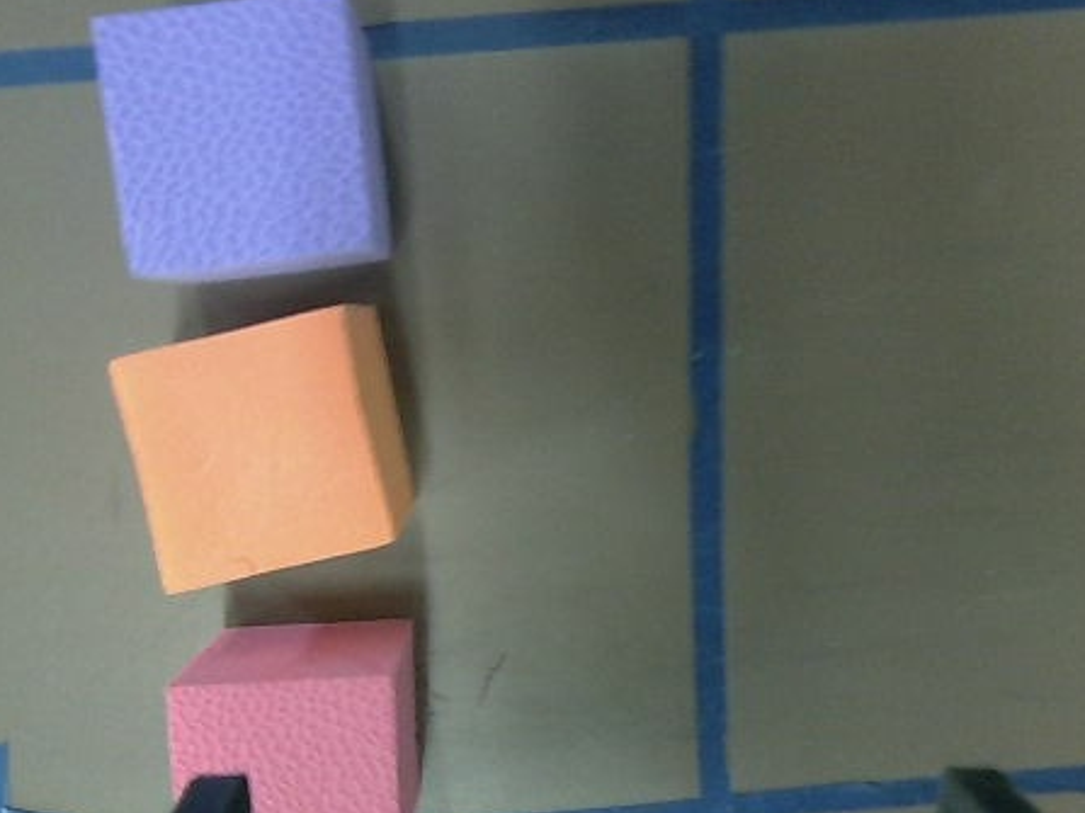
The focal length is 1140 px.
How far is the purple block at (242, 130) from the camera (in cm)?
25.1
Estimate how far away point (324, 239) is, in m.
0.267
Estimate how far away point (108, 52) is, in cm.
25.7
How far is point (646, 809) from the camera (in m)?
0.365
